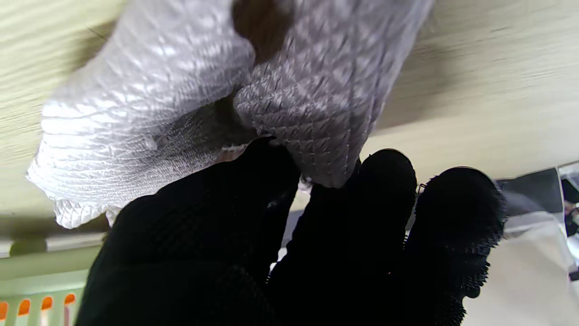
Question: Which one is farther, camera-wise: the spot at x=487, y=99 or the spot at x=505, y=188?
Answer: Farther: the spot at x=505, y=188

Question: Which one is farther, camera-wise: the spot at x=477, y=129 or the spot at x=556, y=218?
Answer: Farther: the spot at x=556, y=218

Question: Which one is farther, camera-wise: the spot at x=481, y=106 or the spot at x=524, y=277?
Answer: Farther: the spot at x=524, y=277

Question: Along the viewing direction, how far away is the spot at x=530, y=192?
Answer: I'd estimate 0.594 m.

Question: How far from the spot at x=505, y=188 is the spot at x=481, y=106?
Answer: Straight line: 0.667 m.

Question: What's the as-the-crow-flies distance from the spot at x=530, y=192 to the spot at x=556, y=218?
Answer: Straight line: 0.085 m.

